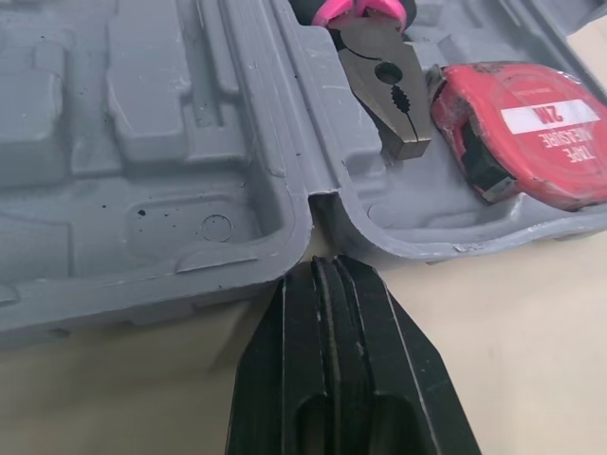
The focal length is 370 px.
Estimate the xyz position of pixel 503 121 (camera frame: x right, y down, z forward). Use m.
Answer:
(0.060, -0.031, 0.113)

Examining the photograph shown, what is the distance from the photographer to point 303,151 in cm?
9.5

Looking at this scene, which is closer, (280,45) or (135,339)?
(135,339)

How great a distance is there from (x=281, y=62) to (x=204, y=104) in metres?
0.03

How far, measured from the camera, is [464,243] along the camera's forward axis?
9.5 cm

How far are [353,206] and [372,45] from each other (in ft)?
0.22

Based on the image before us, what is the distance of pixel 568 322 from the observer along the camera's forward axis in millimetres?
111

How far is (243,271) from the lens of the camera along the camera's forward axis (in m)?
0.07

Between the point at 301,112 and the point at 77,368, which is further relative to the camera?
the point at 301,112

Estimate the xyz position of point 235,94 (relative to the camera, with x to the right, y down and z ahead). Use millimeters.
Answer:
(-20, -37, 105)

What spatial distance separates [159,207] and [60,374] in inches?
1.64

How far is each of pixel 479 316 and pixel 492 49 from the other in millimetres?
113

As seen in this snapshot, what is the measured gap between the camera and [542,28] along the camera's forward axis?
0.15m

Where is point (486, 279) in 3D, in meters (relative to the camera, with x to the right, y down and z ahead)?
(0.054, 0.016, 0.111)

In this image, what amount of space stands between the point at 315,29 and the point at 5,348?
0.12 meters

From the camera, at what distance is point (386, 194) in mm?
109

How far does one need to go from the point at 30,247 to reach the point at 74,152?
0.083 ft

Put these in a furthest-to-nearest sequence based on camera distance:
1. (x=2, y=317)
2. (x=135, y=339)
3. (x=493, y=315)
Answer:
(x=493, y=315) > (x=135, y=339) > (x=2, y=317)

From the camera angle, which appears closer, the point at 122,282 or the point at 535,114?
the point at 122,282

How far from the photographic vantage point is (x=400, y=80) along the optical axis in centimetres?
12.3

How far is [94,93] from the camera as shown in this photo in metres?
0.10

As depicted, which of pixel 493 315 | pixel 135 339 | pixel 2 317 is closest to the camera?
pixel 2 317

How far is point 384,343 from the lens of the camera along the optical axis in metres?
0.06
